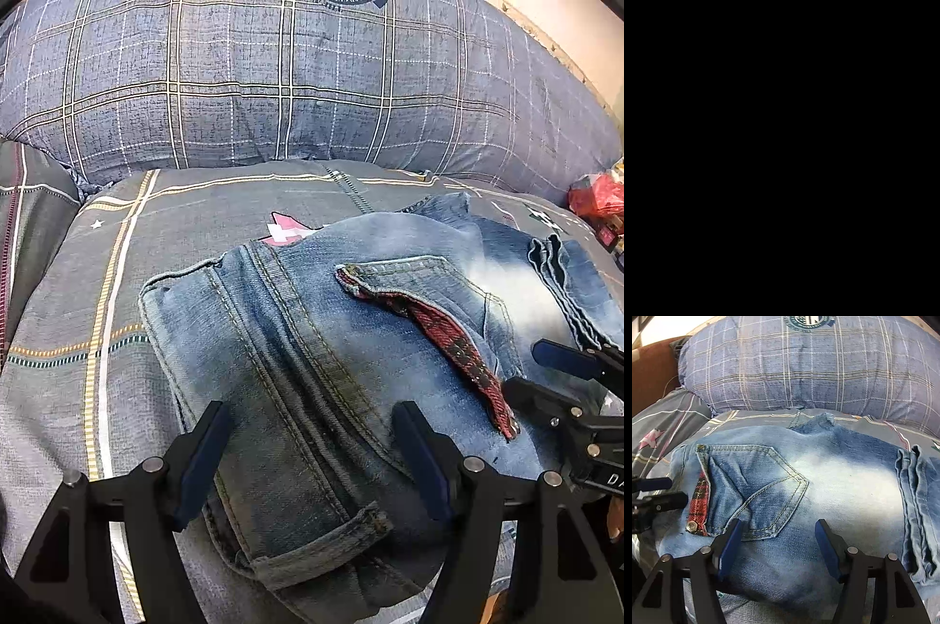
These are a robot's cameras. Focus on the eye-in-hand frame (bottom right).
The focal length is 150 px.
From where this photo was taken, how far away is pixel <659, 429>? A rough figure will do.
Pixel <659, 429> appears at a camera distance of 30 cm.
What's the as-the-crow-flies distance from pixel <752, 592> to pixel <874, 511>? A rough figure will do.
The direct distance between pixel <752, 592> and pixel <874, 511> works out to 13 cm.
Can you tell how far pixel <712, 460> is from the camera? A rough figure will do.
The camera is separated from pixel <712, 460> by 16 cm.
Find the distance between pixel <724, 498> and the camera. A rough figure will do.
Pixel <724, 498> has a depth from the camera of 13 cm.
